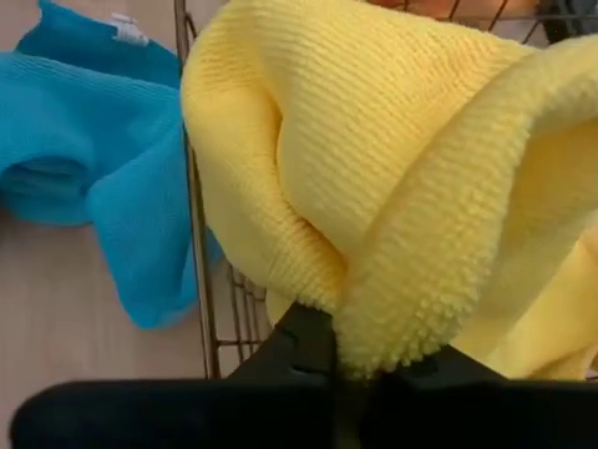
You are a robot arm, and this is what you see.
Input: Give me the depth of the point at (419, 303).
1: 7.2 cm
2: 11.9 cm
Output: 1
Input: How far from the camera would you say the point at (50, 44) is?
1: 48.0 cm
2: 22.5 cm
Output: 2
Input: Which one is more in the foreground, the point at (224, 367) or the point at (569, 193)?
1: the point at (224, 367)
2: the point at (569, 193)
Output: 2
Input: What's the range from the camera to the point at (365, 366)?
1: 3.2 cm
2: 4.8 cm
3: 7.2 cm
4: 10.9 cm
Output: 3
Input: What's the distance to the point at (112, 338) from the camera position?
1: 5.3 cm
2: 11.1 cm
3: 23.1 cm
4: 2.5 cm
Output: 3
